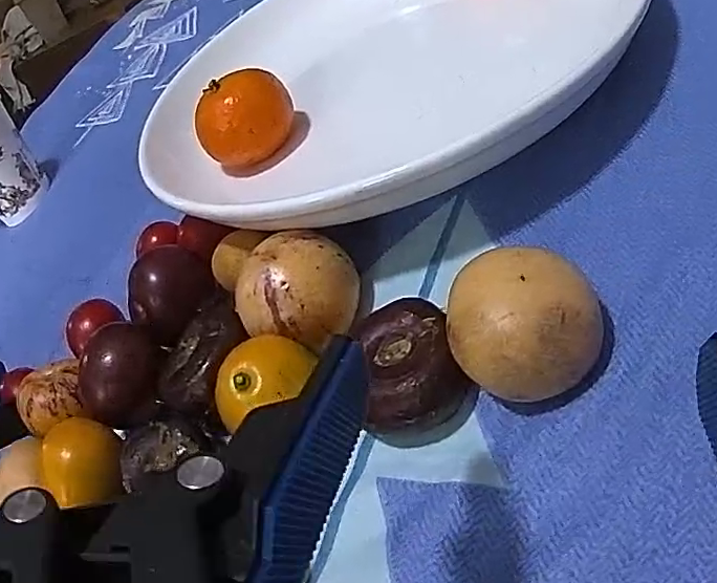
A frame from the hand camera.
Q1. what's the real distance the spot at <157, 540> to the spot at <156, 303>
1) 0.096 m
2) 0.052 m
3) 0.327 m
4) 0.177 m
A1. 4

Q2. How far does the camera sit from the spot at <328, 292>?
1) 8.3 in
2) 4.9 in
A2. 1

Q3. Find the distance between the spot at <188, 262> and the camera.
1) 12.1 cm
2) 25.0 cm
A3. 2

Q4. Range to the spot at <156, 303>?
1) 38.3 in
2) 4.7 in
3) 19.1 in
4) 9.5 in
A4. 4

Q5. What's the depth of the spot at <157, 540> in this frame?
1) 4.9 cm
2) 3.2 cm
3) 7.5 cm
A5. 3

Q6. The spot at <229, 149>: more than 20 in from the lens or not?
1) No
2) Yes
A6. 1

